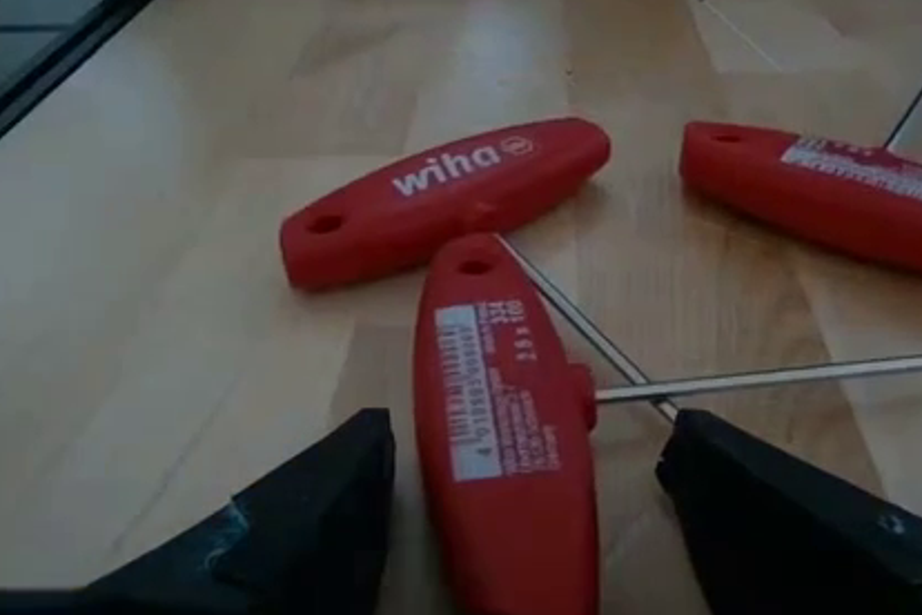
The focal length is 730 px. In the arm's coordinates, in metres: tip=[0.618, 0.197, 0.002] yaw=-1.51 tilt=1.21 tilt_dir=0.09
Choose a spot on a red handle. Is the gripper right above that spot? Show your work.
Red handle: pixel (502, 399)
Spot straight below the gripper: (537, 435)
Offset right in the picture ≈ -0.005 m
Offset up in the picture ≈ 0.000 m
Picture right, in the arm's axes = (cos(yaw), sin(yaw)) = (cos(-1.51), sin(-1.51)) = (0.061, -0.998)
Picture up, in the arm's axes = (-sin(yaw), cos(yaw)) = (0.998, 0.061)
Move = offset right · picture right + offset up · picture up = -0.005 · (0.061, -0.998) + 0.000 · (0.998, 0.061) = (0.000, 0.005) m
New position = tip + move = (0.618, 0.197) + (0.000, 0.005) = (0.618, 0.202) m
Length of the move = √(0.000² + 0.005²) = 0.005 m
Lined up (within 0.02 m)? 0.005 < 0.02, so yes
